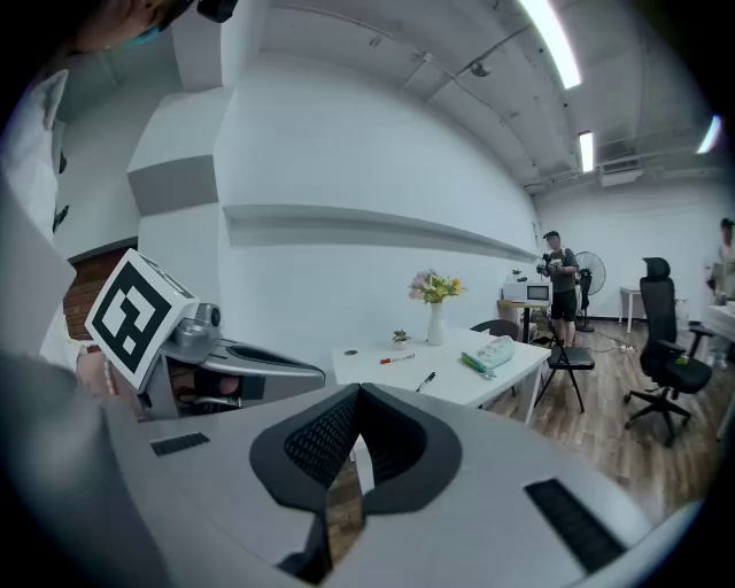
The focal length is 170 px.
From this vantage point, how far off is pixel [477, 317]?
~5.3 ft.
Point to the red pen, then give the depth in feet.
[391, 361], 2.1 ft
